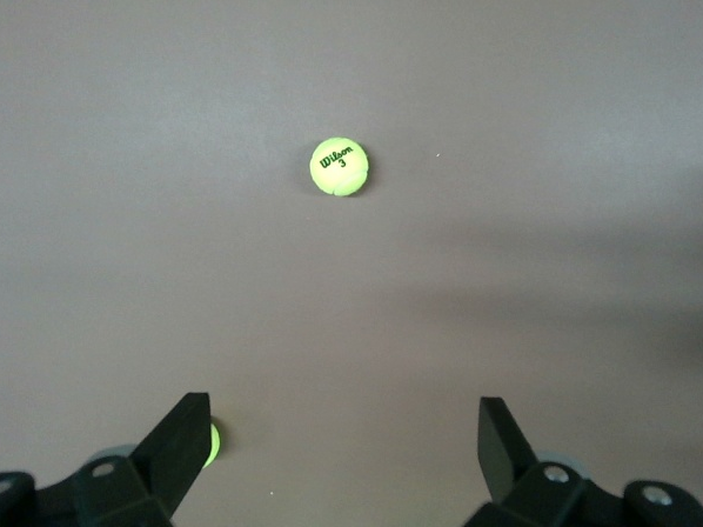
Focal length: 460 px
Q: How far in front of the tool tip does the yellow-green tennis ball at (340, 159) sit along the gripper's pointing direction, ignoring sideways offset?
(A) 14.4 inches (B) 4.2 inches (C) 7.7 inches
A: A
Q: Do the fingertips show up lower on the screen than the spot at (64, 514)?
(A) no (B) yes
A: A
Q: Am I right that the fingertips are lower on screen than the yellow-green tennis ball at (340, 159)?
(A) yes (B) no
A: A
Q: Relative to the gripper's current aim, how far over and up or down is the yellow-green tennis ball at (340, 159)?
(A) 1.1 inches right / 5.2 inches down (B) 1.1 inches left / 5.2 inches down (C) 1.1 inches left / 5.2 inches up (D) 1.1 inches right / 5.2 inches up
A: C
